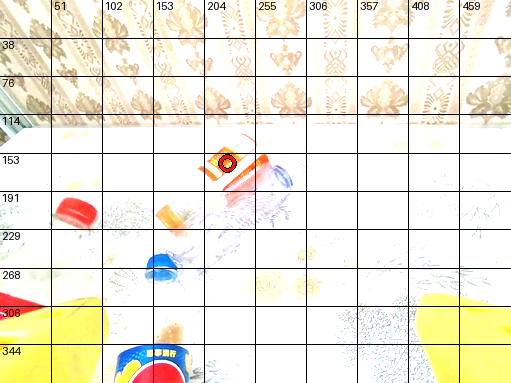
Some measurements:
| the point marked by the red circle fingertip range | 29.1 cm |
